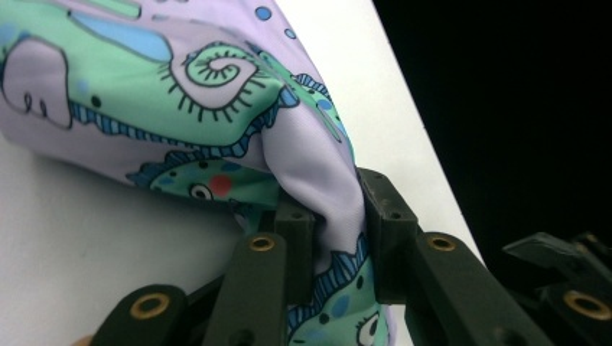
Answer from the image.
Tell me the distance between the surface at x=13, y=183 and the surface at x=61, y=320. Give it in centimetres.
5.8 centimetres
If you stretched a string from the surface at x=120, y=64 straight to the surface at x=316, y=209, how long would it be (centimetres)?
Around 6.2 centimetres.
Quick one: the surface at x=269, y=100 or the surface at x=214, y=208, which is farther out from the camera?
My answer is the surface at x=214, y=208.
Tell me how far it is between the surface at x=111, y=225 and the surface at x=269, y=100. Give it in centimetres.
Approximately 11.0 centimetres.
